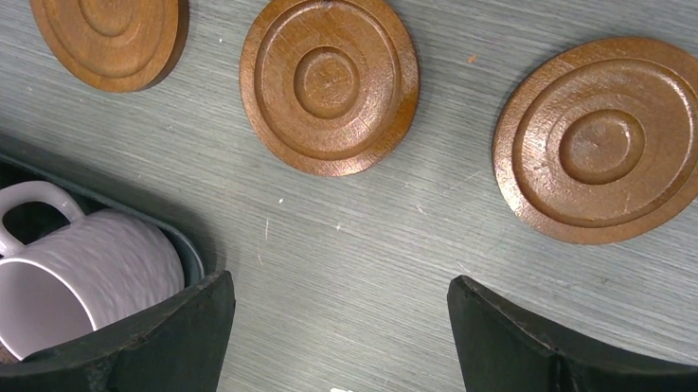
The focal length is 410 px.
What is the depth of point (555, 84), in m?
0.21
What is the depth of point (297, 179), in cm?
27.5
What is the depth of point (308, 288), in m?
0.30
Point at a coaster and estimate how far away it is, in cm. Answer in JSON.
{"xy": [608, 144], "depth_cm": 21.8}
